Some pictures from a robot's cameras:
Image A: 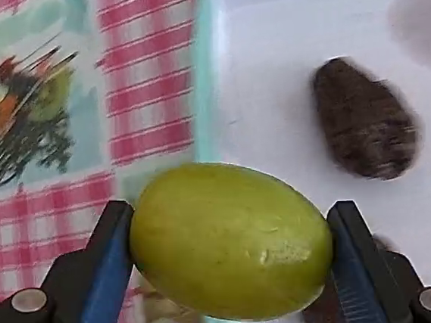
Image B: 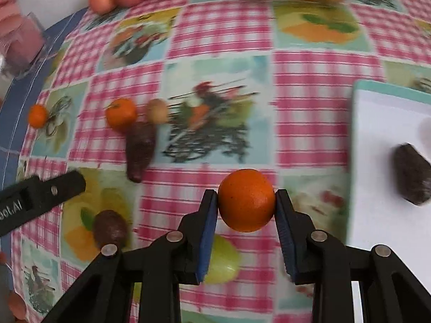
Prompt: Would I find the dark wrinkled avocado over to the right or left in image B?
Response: right

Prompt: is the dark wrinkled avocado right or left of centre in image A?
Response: right

